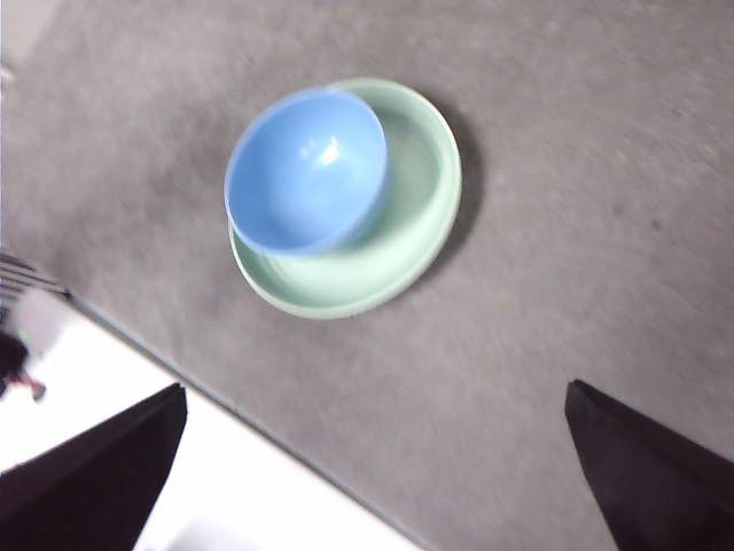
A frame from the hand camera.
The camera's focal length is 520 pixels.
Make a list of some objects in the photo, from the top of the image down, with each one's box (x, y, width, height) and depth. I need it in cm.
1. light green plate: [229, 79, 232, 240]; 39.4 cm
2. blue bowl: [225, 88, 163, 167]; 43.4 cm

